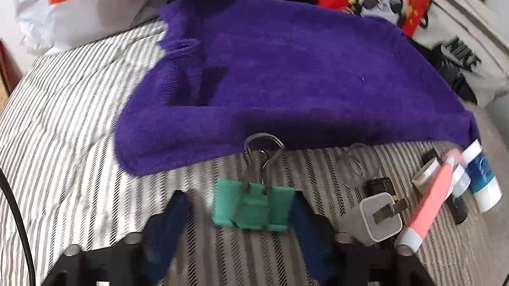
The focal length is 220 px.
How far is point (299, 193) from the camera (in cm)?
11.2
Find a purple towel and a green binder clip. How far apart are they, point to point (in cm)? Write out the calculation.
Purple towel: pixel (288, 83), depth: about 18.7 cm
Green binder clip: pixel (253, 207), depth: about 11.6 cm
Difference in the image plane: about 9.3 cm
Depth difference = 18.7 - 11.6 = 7.1 cm
Distance = sqrt(difference in the image plane^2 + depth difference^2) = sqrt(9.3^2 + 7.1^2) = 11.7 cm
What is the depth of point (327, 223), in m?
0.083
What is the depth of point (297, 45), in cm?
23.2
